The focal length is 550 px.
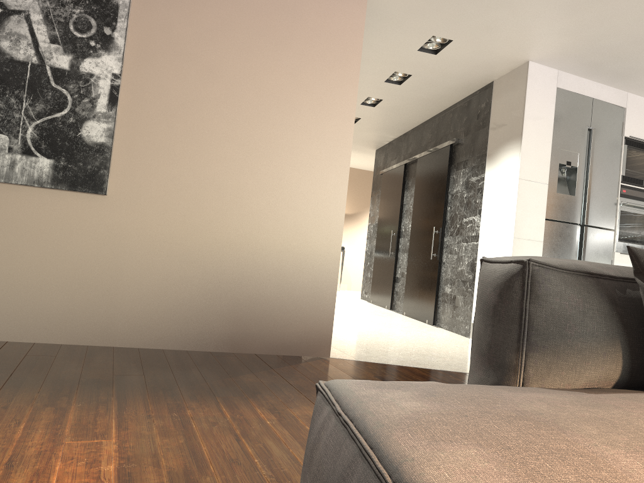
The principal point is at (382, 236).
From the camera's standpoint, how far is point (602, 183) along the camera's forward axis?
5167 mm

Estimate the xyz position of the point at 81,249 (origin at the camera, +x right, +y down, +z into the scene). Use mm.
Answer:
(-1702, 75, 3125)

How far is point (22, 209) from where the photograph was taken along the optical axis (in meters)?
3.04

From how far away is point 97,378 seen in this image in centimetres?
244

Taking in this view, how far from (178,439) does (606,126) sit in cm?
469

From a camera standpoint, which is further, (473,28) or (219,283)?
(473,28)

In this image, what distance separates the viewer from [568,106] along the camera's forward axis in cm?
498

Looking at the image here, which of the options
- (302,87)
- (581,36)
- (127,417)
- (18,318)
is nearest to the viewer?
(127,417)

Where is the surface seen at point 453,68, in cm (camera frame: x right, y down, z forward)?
(66, -156, 517)

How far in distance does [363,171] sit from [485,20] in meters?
7.38

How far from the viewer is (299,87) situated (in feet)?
11.5

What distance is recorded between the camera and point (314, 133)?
3.52 metres

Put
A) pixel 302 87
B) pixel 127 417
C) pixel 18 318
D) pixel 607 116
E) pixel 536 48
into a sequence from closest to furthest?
pixel 127 417, pixel 18 318, pixel 302 87, pixel 536 48, pixel 607 116

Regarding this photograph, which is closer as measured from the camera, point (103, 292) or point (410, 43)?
point (103, 292)

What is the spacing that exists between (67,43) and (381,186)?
589cm

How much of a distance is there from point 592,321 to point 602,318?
25 mm

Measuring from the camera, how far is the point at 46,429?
1.75 m

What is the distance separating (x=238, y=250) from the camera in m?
3.37

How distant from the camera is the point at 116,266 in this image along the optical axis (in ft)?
10.4

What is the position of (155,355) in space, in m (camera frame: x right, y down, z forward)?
(-1.26, 0.66, 3.05)

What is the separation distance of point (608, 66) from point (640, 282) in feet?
13.3

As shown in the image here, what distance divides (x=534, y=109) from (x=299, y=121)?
230cm

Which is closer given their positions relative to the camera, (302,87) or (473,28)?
(302,87)
